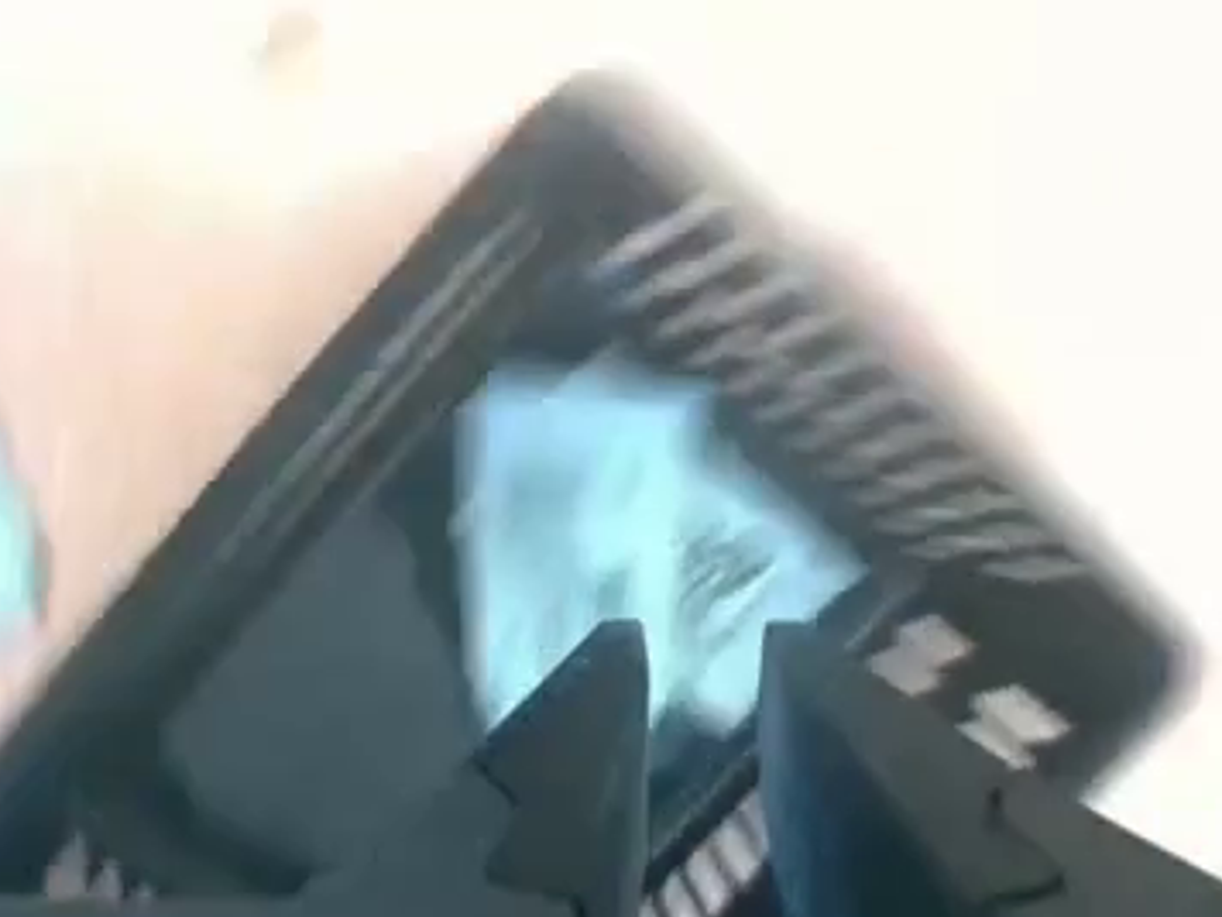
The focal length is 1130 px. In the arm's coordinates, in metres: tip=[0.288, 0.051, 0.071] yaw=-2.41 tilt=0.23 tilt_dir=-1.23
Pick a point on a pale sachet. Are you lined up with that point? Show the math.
Pale sachet: at (595, 547)
Going straight down, the gripper lands at: (613, 533)
Offset right in the picture: about -0.003 m
Offset up in the picture: about -0.002 m
Picture right, in the arm's axes = (cos(yaw), sin(yaw)) = (cos(-2.41), sin(-2.41)) = (-0.744, -0.668)
Picture up, in the arm's axes = (-sin(yaw), cos(yaw)) = (0.668, -0.744)
Move = offset right * picture right + offset up * picture up = -0.003 * (-0.744, -0.668) + (-0.002) * (0.668, -0.744) = (0.001, 0.003) m
New position = tip + move = (0.288, 0.051) + (0.001, 0.003) = (0.289, 0.054) m
Length of the move = sqrt(0.001^2 + 0.003^2) = 0.003 m
Lined up (within 0.02 m)? 0.003 < 0.02, so yes
